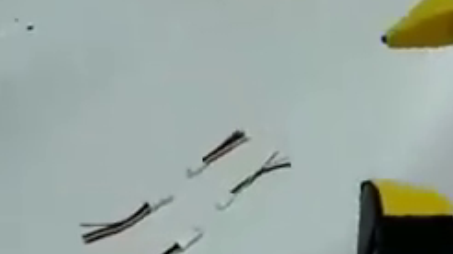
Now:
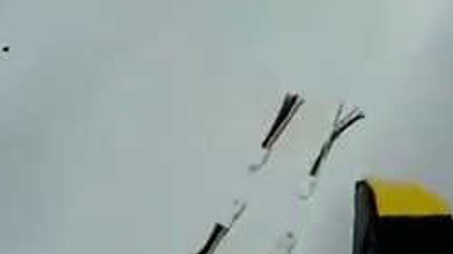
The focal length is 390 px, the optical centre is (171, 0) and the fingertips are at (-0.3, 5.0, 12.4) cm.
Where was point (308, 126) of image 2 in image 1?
[244, 158]
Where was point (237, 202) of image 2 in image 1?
[167, 193]
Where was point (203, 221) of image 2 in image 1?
[135, 196]
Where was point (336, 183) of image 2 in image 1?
[247, 206]
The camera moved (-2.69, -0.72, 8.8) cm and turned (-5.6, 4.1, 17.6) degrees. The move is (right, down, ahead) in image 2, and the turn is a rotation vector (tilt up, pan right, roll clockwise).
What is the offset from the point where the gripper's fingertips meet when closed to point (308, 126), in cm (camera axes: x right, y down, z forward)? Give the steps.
In image 1: (244, 158)
Lens distortion: significant, but it mostly cancels in the depth
With the camera's turn undone = (244, 158) rotated by (5.6, -4.1, -17.6) degrees = (251, 90)
Parallax in x = 251 − 308 = -57 px
Pixels from centre = 251 − 171 = 80 px
Depth = (focal length × move right − pixels from centre × move ahead) / parallax = (390 × (-2.69) − 80 × 8.8) / (-57) = (-1049.1 − 704) / (-57) = -1753.1 / (-57) = 30.8 cm
Right of the camera ≈ 11.8 cm
Down from the camera ≈ 10.8 cm
Offset = (right, down, depth) − fingertips = (11.8, 10.8, 30.8) − (-0.3, 5.0, 12.4) = (12.1, 5.8, 18.4) cm
Is that point where the fingertips would close? no
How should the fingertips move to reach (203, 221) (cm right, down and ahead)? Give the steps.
In image 1: (135, 196)
Lens distortion: significant, but it mostly cancels in the depth
With the camera's turn undone = (135, 196) rotated by (5.6, -4.1, -17.6) degrees = (162, 157)
Parallax in y = 157 − 221 = -64 px
Pixels from centre = 157 − 0 = 157 px
Depth = (focal length × move down − pixels from centre × move ahead) / parallax = (390 × (-0.72) − 157 × 8.8) / (-64) = (-280.8 − 1381.6) / (-64) = -1662.4 / (-64) = 26.0 cm
Right of the camera ≈ 2.4 cm
Down from the camera ≈ 16.8 cm
Offset = (right, down, depth) − fingertips = (2.4, 16.8, 26.0) − (-0.3, 5.0, 12.4) = (2.7, 11.8, 13.6) cm
Is that point where the fingertips would close? no
